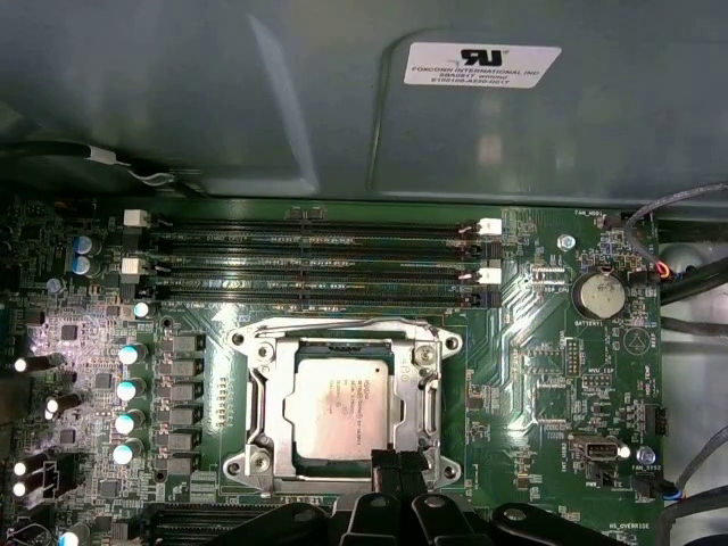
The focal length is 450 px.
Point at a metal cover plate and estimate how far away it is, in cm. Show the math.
Location: (337, 404)
Edges: (336, 358), (336, 460)
Apparent size = 460 - 358 = 102 px
Actual size ≈ 4.2 cm
Depth = focal length · actual size / apparent size = 450 · 4.2 / 102 = 18.5 cm
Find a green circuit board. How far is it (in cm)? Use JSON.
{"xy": [542, 374], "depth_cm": 20.0}
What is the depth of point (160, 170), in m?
0.181
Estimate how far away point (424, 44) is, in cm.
8.8
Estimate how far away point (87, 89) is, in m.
0.115
